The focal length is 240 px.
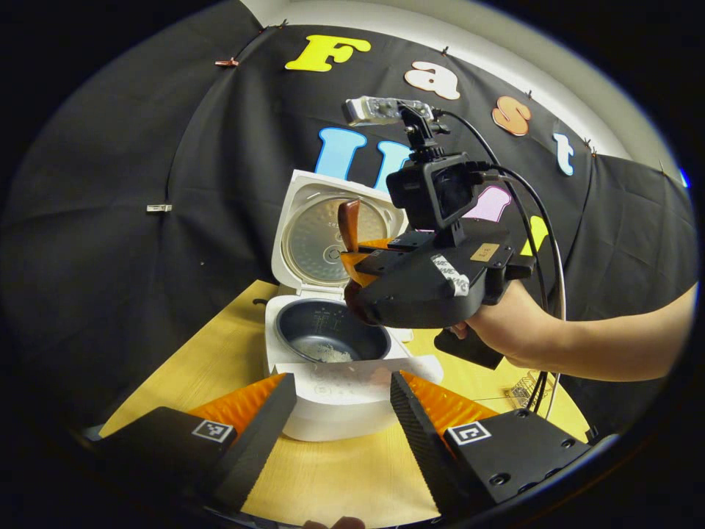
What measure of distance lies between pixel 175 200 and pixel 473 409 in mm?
968

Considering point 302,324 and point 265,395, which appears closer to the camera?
point 265,395

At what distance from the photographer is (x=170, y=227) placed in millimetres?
667

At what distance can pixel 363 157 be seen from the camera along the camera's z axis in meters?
0.700

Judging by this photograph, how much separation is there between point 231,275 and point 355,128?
74.3 cm

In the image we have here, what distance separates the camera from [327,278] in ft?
1.546

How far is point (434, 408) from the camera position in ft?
0.305

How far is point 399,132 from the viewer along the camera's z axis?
26.60 inches

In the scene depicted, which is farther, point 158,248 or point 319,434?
point 158,248

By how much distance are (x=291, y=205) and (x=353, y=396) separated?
322 mm

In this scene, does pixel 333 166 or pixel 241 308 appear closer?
pixel 241 308

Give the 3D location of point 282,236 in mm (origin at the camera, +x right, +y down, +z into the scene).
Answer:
(-121, -56, 389)

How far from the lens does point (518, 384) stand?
0.426 m

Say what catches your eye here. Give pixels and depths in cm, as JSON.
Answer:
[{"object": "white rice cooker", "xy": [333, 396], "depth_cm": 20.1}, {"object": "dark inner pot", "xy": [330, 339], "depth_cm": 49.0}, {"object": "desk", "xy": [194, 367], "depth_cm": 32.9}]

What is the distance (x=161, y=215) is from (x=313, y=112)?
68.5 centimetres

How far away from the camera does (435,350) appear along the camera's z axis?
2.099ft

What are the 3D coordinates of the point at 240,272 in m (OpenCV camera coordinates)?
(-0.409, 0.031, 0.789)

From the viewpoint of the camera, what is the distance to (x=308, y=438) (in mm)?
239
